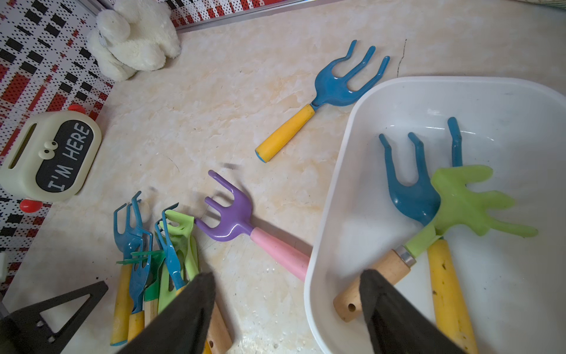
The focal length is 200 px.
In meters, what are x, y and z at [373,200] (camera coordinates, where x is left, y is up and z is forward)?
(-0.103, -0.028, 0.227)

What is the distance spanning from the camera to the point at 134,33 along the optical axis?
0.442m

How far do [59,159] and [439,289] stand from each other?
0.700 metres

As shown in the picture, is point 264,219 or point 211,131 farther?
point 211,131

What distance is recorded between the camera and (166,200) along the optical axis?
1.191ft

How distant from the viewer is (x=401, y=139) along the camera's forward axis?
0.236 metres

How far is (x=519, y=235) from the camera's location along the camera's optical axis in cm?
17.5

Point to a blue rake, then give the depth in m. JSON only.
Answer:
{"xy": [413, 196], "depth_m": 0.204}

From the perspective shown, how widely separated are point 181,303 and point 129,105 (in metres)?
0.615

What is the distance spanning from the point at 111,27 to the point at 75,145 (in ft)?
0.862

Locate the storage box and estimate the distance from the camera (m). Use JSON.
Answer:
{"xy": [367, 129], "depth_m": 0.235}

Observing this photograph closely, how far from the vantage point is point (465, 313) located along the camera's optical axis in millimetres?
161

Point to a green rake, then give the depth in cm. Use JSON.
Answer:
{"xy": [468, 199], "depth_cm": 17.4}

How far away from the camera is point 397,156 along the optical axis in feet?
0.763

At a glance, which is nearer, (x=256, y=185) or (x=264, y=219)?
(x=264, y=219)

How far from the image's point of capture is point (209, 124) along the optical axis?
0.383 metres

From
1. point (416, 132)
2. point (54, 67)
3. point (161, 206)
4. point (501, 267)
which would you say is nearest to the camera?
point (501, 267)

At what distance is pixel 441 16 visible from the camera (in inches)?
10.93

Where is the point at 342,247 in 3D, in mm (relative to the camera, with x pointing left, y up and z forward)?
(-66, -77, 225)

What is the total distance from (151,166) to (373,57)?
44.7 centimetres
